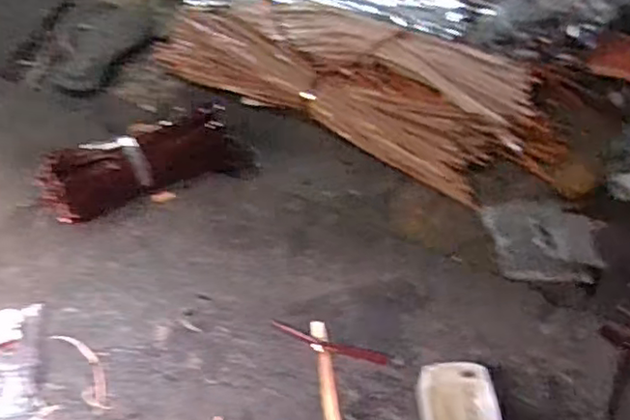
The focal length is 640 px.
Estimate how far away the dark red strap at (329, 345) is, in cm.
72.1
